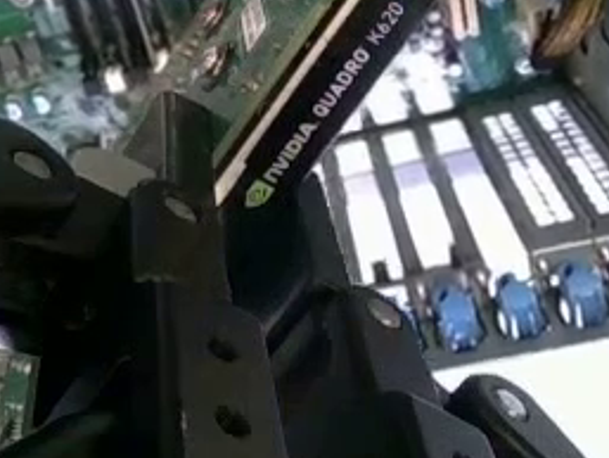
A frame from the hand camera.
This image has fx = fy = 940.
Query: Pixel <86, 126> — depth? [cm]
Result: The estimated depth of pixel <86, 126> from the camera is 39.6 cm.
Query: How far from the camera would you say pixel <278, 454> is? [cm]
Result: The camera is separated from pixel <278, 454> by 8.1 cm.
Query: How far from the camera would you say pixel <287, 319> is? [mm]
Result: The z-distance from the camera to pixel <287, 319> is 131 mm.
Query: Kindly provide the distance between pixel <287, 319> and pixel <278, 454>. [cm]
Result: Measured in 3D, the distance from pixel <287, 319> to pixel <278, 454> is 5.1 cm.
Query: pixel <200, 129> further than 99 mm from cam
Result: yes
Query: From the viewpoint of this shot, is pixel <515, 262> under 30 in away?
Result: yes
